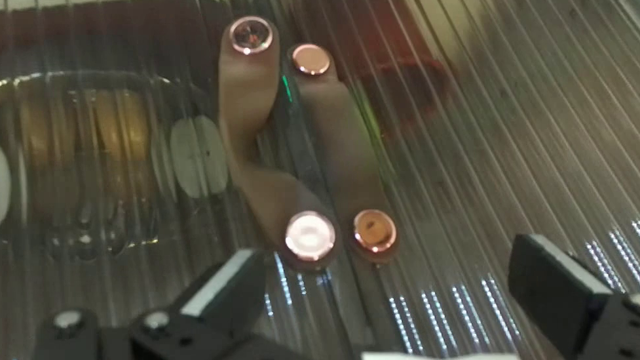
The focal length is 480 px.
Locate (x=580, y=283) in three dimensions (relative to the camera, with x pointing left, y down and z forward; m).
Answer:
(-0.069, 0.028, 0.132)

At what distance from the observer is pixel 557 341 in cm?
13.6

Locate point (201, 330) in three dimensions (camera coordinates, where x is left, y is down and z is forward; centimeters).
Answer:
(2.6, 3.3, 10.4)

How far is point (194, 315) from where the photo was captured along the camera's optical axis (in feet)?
0.359

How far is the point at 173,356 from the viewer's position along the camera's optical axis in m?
0.098

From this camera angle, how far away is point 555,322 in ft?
0.460

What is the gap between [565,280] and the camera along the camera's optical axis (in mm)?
136

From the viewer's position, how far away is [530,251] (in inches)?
6.08

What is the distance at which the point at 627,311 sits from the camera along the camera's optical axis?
0.118 meters

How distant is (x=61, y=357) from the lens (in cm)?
8.7

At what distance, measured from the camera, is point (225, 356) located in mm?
97
